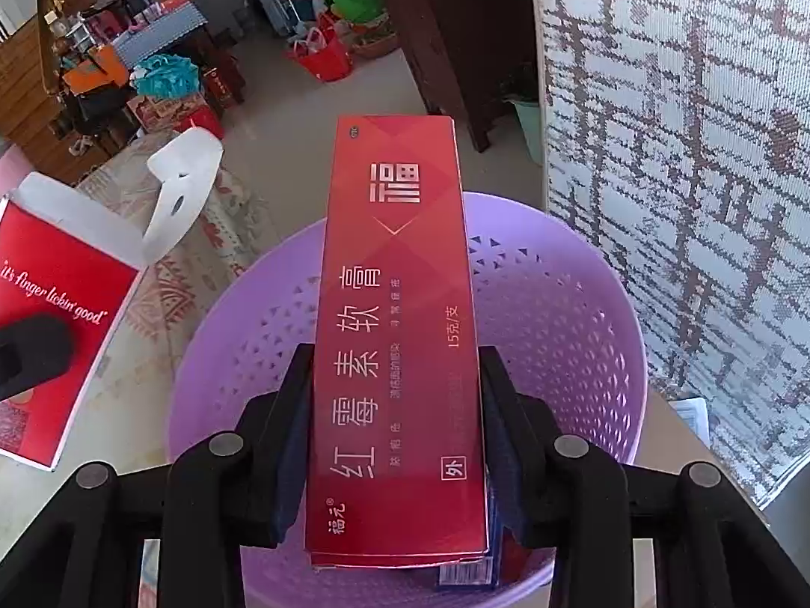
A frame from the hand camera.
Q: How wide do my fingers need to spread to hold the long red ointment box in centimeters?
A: About 4.0 centimeters
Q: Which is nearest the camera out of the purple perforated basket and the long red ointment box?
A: The long red ointment box
